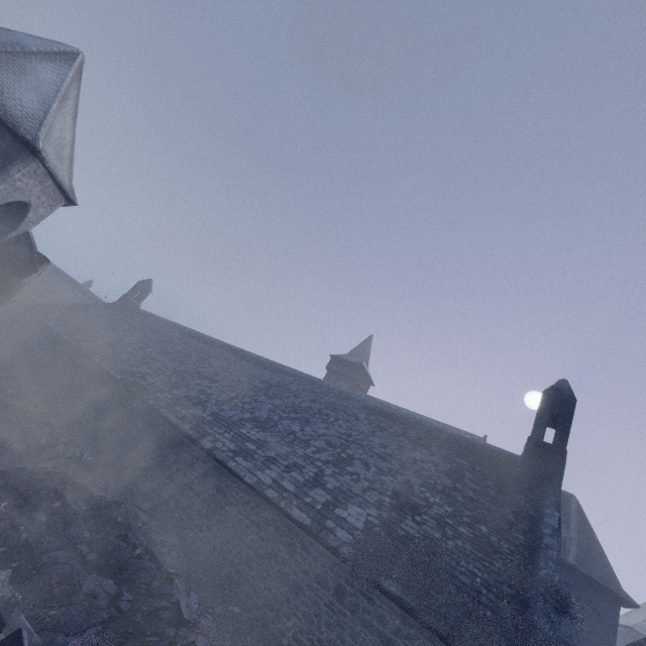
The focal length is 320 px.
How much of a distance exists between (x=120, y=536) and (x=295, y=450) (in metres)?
6.26

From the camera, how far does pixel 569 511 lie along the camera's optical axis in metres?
20.5

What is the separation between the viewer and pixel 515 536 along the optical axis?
9.52 meters

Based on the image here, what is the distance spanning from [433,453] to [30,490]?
12.8 m

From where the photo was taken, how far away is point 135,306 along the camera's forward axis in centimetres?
3884

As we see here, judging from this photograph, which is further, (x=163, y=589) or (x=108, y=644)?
(x=163, y=589)

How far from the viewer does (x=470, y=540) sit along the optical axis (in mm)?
9242

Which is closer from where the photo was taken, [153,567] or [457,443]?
[153,567]

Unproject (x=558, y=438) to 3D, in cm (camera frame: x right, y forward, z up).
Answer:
(946, 1297, -464)

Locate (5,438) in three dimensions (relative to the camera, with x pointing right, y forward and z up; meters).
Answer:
(-9.71, 9.88, -3.53)

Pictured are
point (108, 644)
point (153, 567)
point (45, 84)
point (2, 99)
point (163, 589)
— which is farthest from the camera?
point (45, 84)

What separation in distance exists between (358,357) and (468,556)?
2637 cm

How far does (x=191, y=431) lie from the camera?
527 inches

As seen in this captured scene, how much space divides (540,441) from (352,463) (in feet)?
25.3

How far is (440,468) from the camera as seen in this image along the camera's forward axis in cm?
1239

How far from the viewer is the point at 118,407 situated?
16.4 meters

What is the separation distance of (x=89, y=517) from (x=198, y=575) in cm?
335

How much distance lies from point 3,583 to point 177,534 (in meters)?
6.18

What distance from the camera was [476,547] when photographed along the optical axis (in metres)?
9.02

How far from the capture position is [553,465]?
1237 centimetres

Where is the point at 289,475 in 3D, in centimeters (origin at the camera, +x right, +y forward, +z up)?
(-118, 1126, -533)

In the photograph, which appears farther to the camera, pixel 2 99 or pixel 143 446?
pixel 143 446

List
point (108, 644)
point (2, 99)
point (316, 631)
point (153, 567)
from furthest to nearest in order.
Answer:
point (2, 99) > point (316, 631) > point (153, 567) > point (108, 644)
